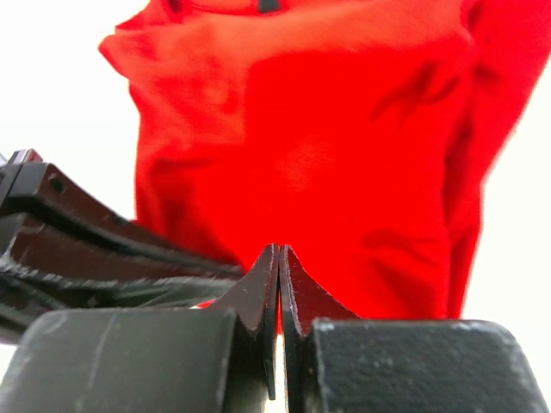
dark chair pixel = Not visible
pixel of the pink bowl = Not in frame
red cloth in frame = YES
